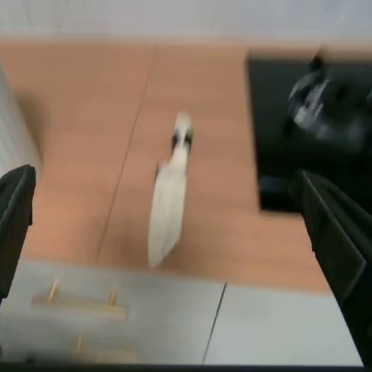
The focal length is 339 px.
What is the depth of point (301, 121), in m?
0.556
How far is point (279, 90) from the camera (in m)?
0.613
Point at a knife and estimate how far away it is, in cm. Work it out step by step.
Position in the image: (166, 206)
Edge pixels: (154, 188), (185, 192)
Size in pixels = √((185 - 154)² + (192 - 188)²) = 31 px
True size ≈ 4.4 cm
Depth = focal length · true size / size in pixels = 339 · 4.4 / 31 = 48.1 cm
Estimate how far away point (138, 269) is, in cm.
39.9
